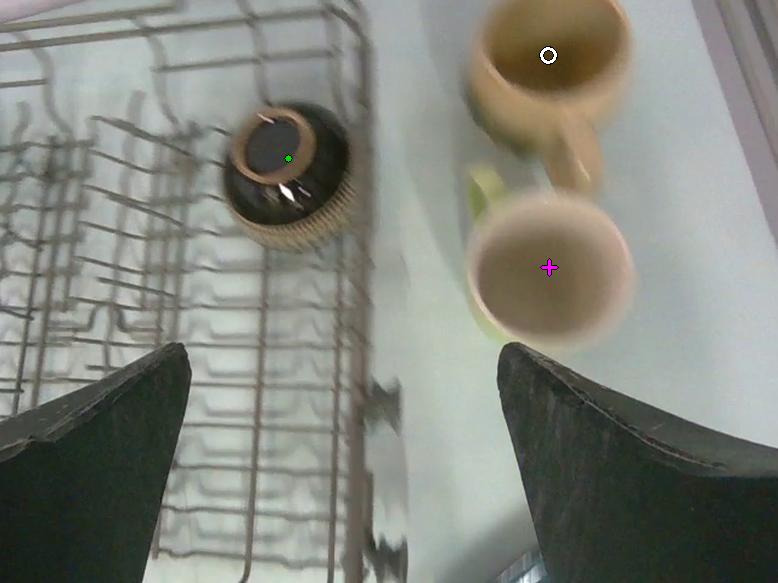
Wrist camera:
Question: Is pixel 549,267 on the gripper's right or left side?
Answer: right

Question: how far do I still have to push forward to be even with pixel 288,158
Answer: 20.2 cm

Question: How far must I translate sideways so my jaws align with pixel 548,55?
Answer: right by 13.2 cm

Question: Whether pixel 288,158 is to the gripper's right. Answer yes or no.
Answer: no

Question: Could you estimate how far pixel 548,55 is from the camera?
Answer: 33.4 cm

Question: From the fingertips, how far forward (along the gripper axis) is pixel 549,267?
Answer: 11.9 cm

